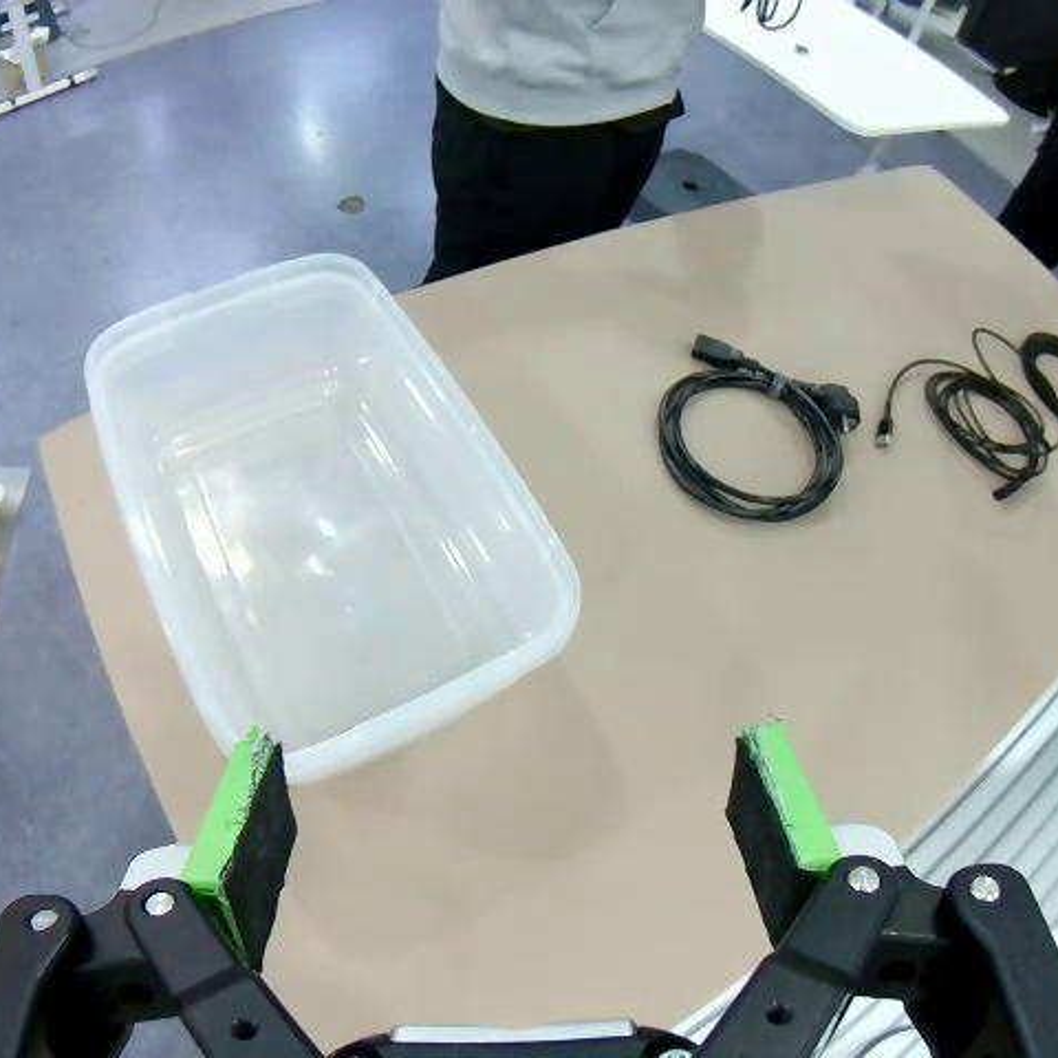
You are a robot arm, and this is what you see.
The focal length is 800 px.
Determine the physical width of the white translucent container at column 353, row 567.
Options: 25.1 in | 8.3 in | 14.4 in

8.3 in

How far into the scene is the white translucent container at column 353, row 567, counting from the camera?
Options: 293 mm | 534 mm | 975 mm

534 mm

